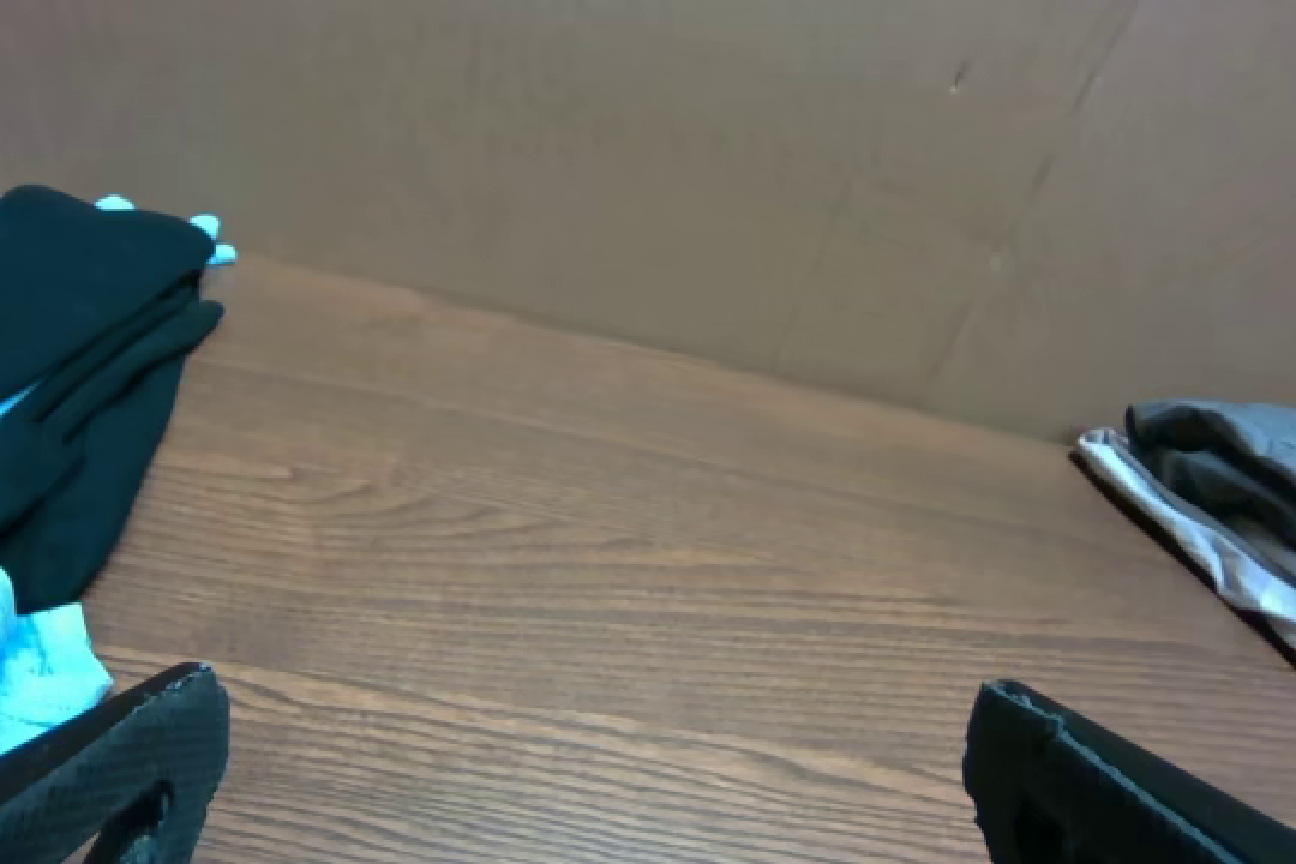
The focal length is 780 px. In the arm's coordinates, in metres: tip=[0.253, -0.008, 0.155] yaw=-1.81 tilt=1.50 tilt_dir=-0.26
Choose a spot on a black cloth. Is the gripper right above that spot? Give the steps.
Black cloth: at (32, 291)
Going straight down, the gripper lands: below the picture
Error right in the picture ~ -0.272 m
Error up in the picture ~ 0.322 m
Picture right, in the arm's axes = (cos(yaw), sin(yaw)) = (cos(-1.81), sin(-1.81)) = (-0.237, -0.972)
Picture up, in the arm's axes = (-sin(yaw), cos(yaw)) = (0.972, -0.237)
Move = error right * picture right + error up * picture up = -0.272 * (-0.237, -0.972) + 0.322 * (0.972, -0.237) = (0.377, 0.188) m
New position = tip + move = (0.253, -0.008) + (0.377, 0.188) = (0.630, 0.180) m
Length of the move = sqrt(0.377**2 + 0.188**2) = 0.421 m
Lined up (within 0.02 m)? 0.421 >= 0.02, so no
